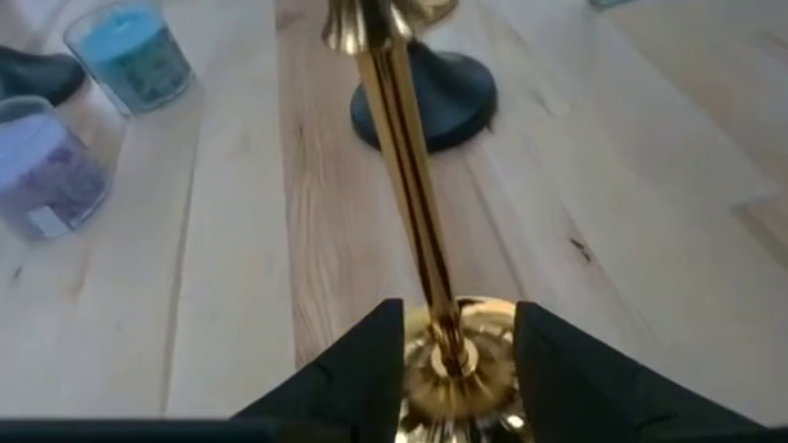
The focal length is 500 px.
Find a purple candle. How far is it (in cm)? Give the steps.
Location: (29, 173)
Opposite edges: (0, 217), (68, 131)
Size in the image = √((68 − 0)² + (217 − 131)²) = 110 px
Actual size ≈ 4.5 cm
Depth = focal length × actual size / size in the image = 500 × 4.5 / 110 = 20.5 cm
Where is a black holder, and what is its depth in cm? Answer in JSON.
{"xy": [451, 77], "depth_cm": 22.1}
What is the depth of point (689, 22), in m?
0.239
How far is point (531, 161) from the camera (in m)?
0.200
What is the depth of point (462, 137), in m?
0.212
